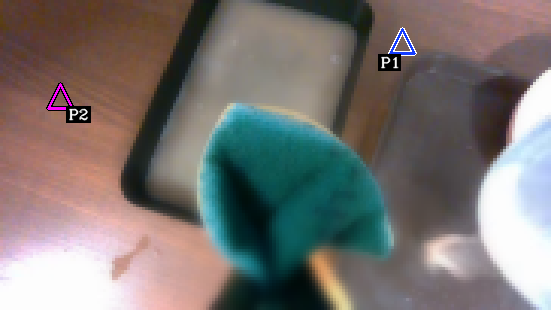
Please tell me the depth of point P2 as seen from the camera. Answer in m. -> 0.318 m
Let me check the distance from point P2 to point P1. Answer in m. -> 0.401 m
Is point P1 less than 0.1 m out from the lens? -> Nope
